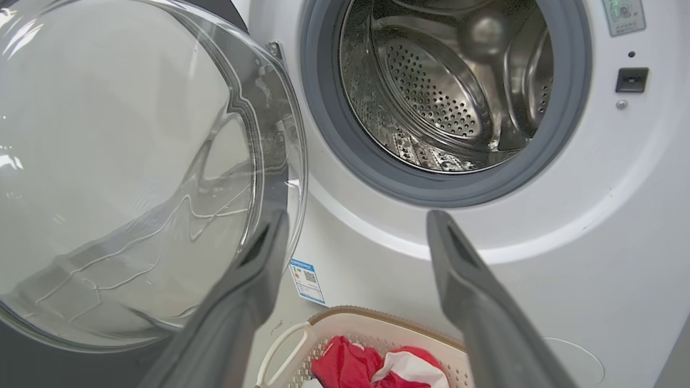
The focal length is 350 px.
Measured from the camera, the machine at pixel (x=646, y=198) is 32.8 cm away.
The range from the camera to the point at (x=494, y=205) is 44.1 cm.
Checking the point at (x=603, y=179) against the point at (x=529, y=35), the farther from the camera turns out to be the point at (x=529, y=35).
From the lens, the point at (x=620, y=289) is about 38.7 cm away.
The distance separating the machine at pixel (x=646, y=198) and the point at (x=529, y=35) is roughly 44.5 cm.
The depth at the point at (x=570, y=218) is 39.4 cm.
The point at (x=629, y=154) has a depth from the camera of 33.3 cm.
In the real scene, the point at (x=629, y=154) and the point at (x=570, y=218) are separated by 9.3 cm, point to point.
